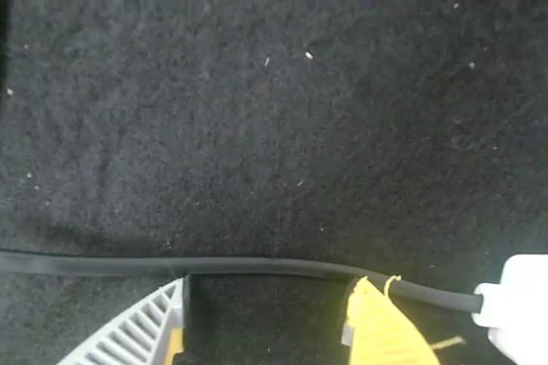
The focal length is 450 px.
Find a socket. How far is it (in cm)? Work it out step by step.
Pixel: (527, 312)
Edges: (513, 255), (513, 362)
Size in pixels = 362 - 255 = 107 px
True size: about 2.7 cm
Distance from the camera = focal length * true size / size in pixels = 450 * 2.7 / 107 = 11.4 cm
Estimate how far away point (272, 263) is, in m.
0.120
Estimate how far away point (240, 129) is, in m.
0.114
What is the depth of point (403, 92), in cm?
11.5
